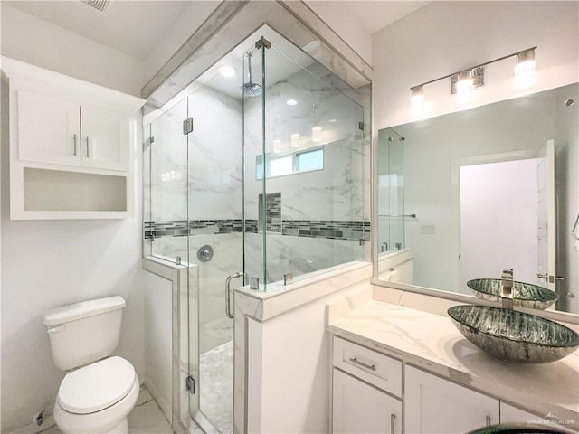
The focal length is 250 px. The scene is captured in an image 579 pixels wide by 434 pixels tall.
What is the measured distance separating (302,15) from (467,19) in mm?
980

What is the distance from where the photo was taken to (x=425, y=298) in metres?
1.54

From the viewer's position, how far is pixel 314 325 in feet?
4.39

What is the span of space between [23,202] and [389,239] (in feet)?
7.57

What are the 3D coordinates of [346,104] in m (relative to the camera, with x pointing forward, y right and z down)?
(1.94, 0.45, -0.89)

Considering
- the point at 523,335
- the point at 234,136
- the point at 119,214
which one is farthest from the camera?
the point at 234,136

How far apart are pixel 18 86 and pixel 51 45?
523mm

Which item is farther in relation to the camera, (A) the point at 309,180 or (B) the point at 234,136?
(B) the point at 234,136

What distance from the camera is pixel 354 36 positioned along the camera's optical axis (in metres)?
1.63

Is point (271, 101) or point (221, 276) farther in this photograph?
point (221, 276)

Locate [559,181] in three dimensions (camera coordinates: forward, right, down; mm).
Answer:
(1180, 1298, -172)

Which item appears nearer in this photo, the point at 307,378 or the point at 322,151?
the point at 307,378

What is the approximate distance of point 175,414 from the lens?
1.70m

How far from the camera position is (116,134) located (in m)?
1.77

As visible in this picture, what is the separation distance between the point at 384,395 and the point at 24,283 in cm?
225

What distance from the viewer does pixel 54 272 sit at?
1.70 m

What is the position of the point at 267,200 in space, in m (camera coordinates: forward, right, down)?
(1.52, -0.14, -0.10)

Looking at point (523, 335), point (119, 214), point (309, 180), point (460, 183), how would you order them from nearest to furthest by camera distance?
point (523, 335), point (460, 183), point (119, 214), point (309, 180)

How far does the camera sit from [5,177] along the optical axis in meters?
1.51

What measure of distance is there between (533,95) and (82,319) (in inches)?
115

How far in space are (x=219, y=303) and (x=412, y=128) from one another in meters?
2.20

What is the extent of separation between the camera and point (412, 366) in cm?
109

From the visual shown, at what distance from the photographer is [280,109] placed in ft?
6.03
